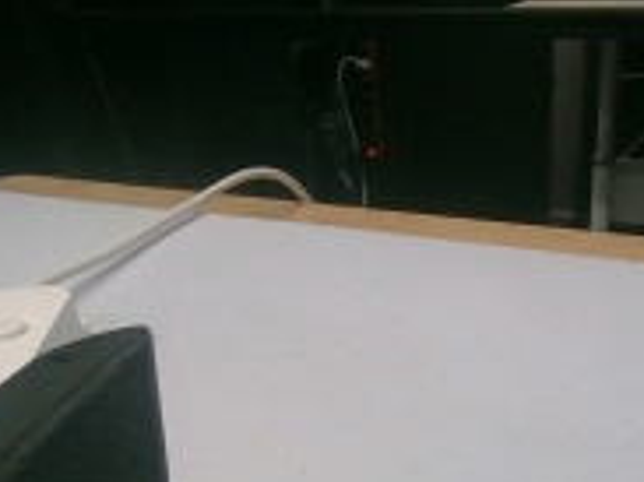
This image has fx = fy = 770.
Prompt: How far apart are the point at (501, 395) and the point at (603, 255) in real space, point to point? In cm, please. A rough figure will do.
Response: 21

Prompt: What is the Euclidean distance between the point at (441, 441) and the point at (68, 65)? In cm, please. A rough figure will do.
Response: 145

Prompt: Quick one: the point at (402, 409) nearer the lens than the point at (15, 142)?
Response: yes

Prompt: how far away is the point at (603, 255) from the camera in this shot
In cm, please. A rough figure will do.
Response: 47

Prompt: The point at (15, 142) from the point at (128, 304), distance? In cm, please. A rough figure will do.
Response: 118

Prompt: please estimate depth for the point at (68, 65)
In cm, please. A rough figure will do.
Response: 156

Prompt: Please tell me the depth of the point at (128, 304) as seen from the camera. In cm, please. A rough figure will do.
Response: 41

